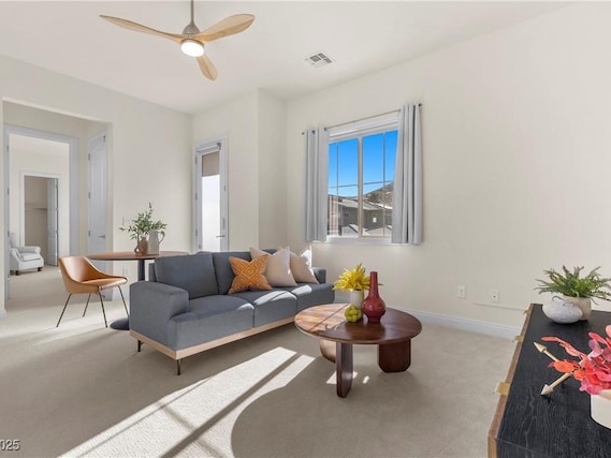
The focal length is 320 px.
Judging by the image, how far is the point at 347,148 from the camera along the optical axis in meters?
4.42

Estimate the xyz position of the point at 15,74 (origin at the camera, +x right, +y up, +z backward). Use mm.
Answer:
(-3429, 1828, -3774)

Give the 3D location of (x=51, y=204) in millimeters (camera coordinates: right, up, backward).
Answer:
(-6995, 678, -8777)

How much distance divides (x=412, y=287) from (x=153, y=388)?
2.82m

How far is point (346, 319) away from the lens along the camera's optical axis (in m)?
2.41

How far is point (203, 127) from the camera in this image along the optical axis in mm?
5423

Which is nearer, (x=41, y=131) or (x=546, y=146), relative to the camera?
(x=546, y=146)

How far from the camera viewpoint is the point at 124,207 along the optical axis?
15.6 ft

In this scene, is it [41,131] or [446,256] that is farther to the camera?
[41,131]

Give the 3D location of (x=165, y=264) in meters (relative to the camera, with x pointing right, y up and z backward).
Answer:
(-1.26, -0.32, -2.89)

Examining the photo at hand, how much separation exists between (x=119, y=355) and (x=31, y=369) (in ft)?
1.91

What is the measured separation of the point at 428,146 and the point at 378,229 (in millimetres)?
1161

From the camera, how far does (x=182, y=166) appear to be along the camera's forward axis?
551 cm

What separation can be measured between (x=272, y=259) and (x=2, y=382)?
2326 millimetres

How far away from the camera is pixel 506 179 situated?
3.15 metres

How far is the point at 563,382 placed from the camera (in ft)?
3.80

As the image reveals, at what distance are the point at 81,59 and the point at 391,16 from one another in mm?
3494

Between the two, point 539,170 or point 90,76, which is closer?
point 539,170

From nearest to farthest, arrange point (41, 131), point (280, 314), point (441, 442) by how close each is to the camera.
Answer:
point (441, 442), point (280, 314), point (41, 131)

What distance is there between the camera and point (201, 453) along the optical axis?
1.56 metres

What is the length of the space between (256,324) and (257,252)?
92 cm

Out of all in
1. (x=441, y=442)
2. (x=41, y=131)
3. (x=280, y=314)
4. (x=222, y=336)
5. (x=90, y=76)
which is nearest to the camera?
(x=441, y=442)

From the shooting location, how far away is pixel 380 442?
164 centimetres
